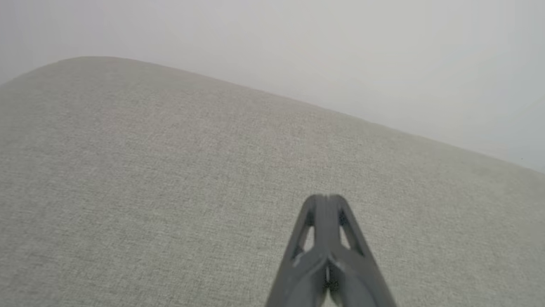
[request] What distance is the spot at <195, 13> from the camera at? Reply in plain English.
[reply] Roughly 640 millimeters.
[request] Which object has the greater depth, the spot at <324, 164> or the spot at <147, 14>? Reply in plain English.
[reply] Farther: the spot at <147, 14>
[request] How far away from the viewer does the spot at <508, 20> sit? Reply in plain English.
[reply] Close to 566 millimeters.
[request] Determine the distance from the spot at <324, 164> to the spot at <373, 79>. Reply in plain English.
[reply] Roughly 372 millimeters in a straight line.
